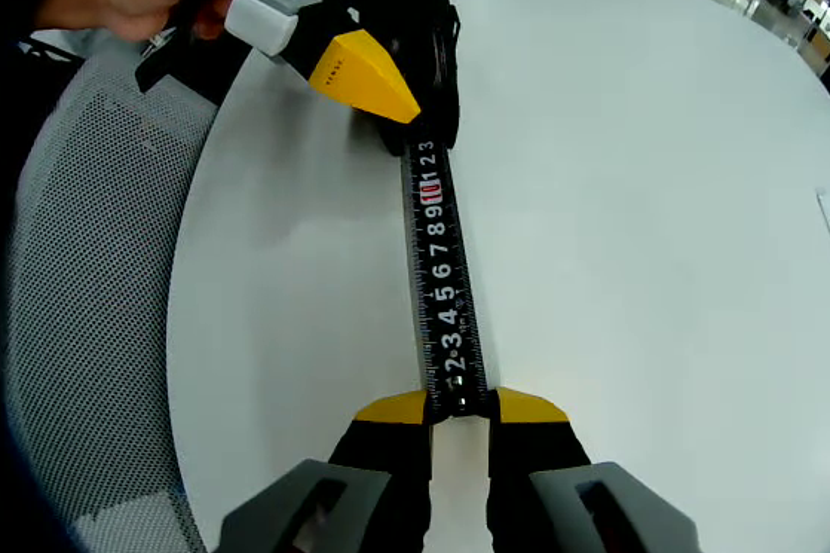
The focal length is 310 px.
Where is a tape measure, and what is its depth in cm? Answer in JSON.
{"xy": [450, 345], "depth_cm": 11.2}
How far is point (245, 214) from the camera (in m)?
0.161
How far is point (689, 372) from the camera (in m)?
0.118
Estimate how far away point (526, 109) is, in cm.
17.7
